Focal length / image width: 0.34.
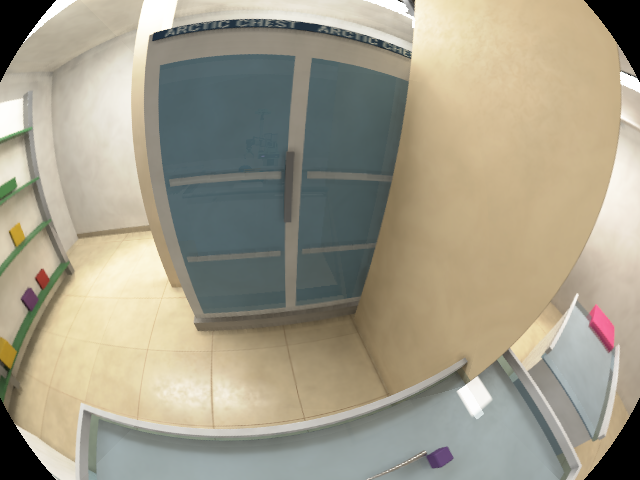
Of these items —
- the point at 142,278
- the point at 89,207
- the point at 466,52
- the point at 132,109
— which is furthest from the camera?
the point at 89,207

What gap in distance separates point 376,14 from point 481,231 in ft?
9.217

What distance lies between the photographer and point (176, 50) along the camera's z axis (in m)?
0.561

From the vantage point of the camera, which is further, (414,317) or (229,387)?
(229,387)

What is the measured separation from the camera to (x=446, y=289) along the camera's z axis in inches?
31.85

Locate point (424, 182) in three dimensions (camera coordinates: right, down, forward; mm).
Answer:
(491, -270, 905)

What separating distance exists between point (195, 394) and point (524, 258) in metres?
1.894

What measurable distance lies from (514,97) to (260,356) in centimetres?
199.9

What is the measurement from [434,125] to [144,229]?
3753 mm

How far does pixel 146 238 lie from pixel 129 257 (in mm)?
475

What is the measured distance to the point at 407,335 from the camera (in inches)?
42.25

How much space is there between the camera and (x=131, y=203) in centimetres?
232.0

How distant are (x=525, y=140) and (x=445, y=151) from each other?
0.375 meters

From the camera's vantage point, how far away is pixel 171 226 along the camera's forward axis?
1.040 m

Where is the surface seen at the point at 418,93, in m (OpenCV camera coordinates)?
(0.487, -0.724, 0.812)

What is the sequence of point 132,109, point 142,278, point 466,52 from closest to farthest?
point 466,52
point 132,109
point 142,278

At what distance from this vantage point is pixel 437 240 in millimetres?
859

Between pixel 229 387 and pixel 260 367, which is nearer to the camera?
pixel 229 387

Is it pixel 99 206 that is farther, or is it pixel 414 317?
pixel 99 206

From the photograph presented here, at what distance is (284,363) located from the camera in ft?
4.548

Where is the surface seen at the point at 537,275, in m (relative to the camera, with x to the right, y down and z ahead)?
(0.659, 0.108, 0.405)

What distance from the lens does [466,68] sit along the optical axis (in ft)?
1.672

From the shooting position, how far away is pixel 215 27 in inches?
21.72
